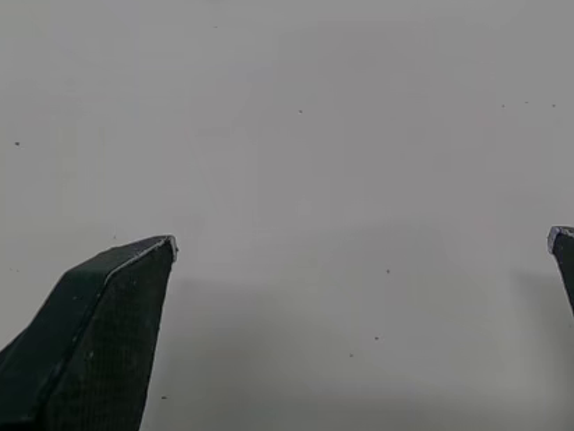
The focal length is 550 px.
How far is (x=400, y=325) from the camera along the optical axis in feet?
0.36

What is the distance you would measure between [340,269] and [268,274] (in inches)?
0.61

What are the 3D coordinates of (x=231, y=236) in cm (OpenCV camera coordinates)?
(-1.2, 0.5, 12.2)

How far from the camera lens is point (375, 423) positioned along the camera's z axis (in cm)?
10.1

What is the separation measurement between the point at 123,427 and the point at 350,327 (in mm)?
50

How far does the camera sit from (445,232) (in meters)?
0.12

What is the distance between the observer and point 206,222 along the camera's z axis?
0.408 feet

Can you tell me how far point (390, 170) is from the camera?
13.0 cm

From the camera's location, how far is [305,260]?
0.12 meters

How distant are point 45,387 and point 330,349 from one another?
2.34 inches

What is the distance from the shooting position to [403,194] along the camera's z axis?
12.6cm

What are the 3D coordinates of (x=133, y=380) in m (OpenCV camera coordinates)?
(-0.022, 0.024, 0.080)

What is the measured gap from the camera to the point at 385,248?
4.69 inches

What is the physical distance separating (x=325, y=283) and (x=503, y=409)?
42mm

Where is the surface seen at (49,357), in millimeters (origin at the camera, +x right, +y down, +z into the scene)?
(-27, 16, 64)

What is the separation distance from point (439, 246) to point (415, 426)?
0.125ft

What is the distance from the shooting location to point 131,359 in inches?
3.11
